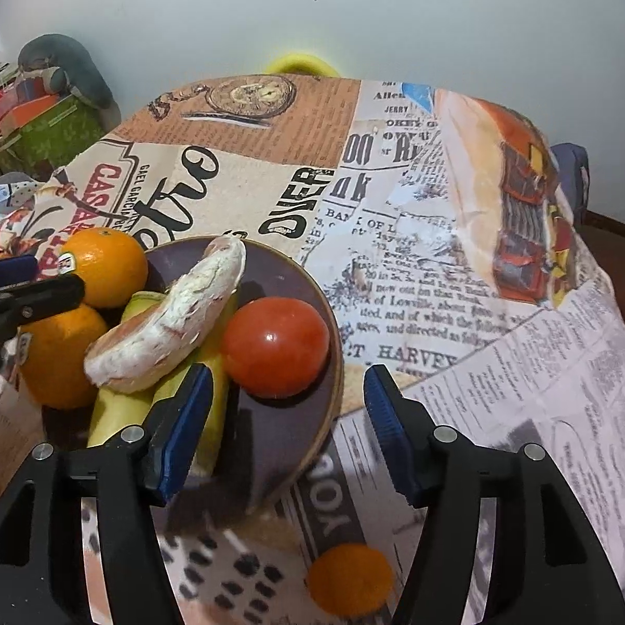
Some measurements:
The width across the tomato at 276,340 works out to 4.7cm.
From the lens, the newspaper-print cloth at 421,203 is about 27.0cm away.
